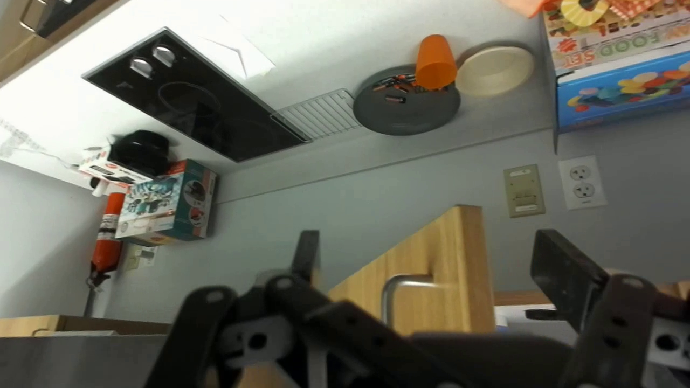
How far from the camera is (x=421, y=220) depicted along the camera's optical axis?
98.5 centimetres

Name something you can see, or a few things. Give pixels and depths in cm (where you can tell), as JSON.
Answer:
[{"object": "orange cup", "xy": [436, 62], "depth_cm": 73.3}, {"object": "wooden cabinet door", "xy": [444, 253]}, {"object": "cooktop", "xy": [197, 102], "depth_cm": 99.7}]

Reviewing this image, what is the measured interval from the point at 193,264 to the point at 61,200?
64.1cm

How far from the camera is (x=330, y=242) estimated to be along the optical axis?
1.102 metres

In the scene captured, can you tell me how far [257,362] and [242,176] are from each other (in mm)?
1307

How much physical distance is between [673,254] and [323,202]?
79.9cm

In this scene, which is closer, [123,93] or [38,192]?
[123,93]

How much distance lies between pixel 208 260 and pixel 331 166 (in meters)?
0.529

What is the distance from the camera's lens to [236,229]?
51.22 inches

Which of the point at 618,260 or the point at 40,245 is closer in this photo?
the point at 618,260

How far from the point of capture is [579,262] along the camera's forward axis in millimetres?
127

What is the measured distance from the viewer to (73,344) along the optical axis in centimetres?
49.8

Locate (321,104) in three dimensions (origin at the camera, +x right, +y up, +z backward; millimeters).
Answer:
(-63, 225, -993)

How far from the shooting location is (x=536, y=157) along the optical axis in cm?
89.3

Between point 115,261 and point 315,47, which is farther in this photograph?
point 115,261

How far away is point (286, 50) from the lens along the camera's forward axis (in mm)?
821

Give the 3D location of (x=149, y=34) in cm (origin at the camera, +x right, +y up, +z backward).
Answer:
(-39.6, 32.1, -79.5)

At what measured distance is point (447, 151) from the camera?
1.013m
